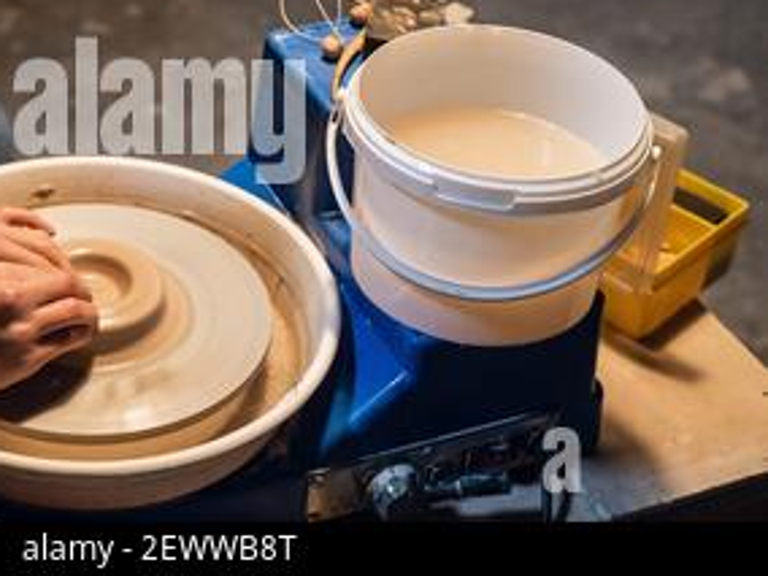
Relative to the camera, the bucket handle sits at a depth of 5.0 feet.
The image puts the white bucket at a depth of 4.8 feet.
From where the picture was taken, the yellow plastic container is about 5.6 feet away.
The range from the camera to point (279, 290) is 5.5 feet.
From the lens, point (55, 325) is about 4.9 feet away.
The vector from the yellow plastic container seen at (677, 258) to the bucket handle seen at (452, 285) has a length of 0.9 feet.
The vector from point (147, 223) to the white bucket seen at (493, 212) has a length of 1.1 feet.
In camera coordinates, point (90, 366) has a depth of 5.1 feet.
